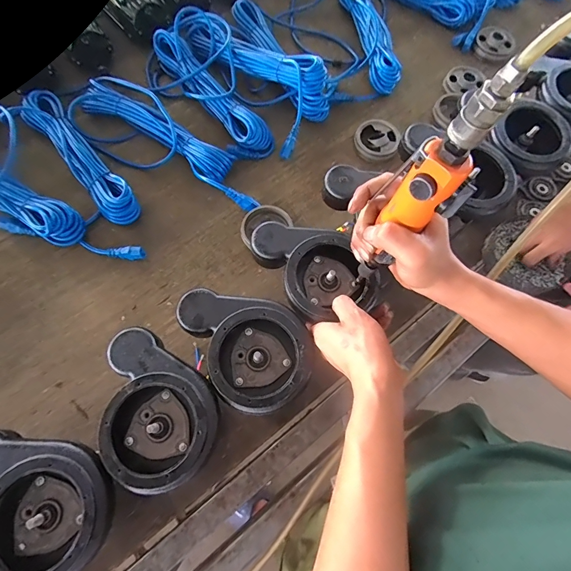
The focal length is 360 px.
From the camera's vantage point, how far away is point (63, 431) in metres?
0.537

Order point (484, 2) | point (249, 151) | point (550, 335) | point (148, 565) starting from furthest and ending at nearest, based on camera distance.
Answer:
1. point (484, 2)
2. point (249, 151)
3. point (148, 565)
4. point (550, 335)

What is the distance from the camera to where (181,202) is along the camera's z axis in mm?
676

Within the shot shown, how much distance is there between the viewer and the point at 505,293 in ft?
1.068

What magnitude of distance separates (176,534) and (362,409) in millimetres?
363

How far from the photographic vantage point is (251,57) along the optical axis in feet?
2.400

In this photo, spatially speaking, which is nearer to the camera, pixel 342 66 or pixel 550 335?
pixel 550 335

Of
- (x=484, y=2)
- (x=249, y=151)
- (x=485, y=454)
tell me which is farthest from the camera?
(x=484, y=2)

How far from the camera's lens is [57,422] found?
0.542 metres

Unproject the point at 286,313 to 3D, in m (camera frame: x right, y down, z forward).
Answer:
(0.001, 0.032, 0.410)

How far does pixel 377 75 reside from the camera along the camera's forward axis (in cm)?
75.9

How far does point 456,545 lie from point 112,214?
2.137ft

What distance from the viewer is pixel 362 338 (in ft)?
1.138

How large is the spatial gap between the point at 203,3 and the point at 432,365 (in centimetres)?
92.6

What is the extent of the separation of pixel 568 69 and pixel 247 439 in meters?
0.770

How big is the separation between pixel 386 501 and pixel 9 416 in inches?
22.36

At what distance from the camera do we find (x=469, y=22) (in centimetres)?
82.7

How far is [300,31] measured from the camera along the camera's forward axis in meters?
0.858

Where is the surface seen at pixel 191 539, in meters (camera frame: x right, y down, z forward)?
(-0.127, 0.343, 0.481)

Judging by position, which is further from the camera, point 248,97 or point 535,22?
point 535,22

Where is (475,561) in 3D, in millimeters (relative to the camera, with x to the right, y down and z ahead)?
(133, 194, 249)

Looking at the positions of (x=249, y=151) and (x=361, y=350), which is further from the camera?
(x=249, y=151)

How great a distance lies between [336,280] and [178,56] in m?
0.631
